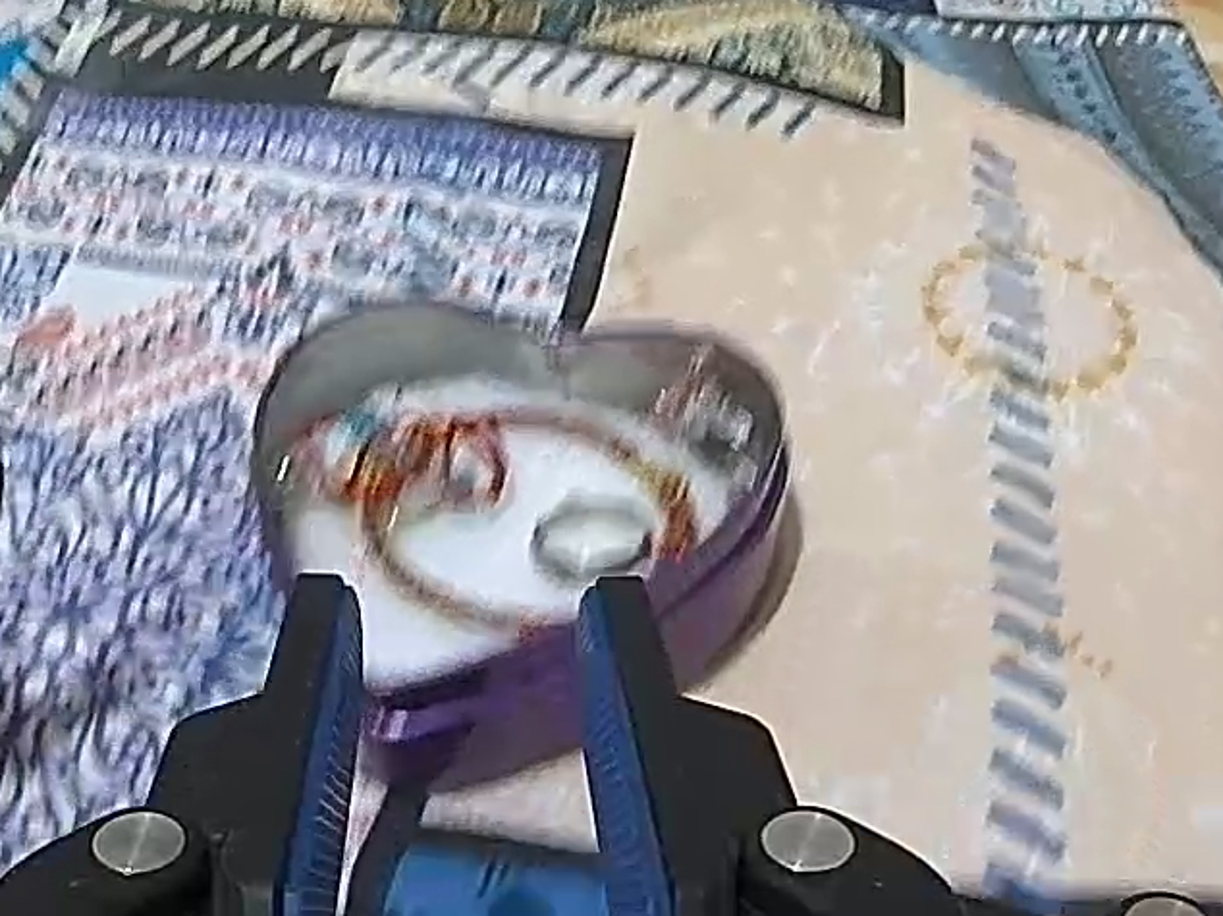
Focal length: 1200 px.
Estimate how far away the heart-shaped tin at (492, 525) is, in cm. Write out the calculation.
True size ~ 9.1 cm
Edges: (264, 522), (781, 529)
Apparent size = sqrt((781 - 264)**2 + (529 - 522)**2) = 517 px
Depth = focal length * true size / apparent size = 1200 * 9.1 / 517 = 21.1 cm
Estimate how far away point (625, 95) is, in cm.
32.0
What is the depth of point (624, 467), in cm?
22.5
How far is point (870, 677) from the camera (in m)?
0.196
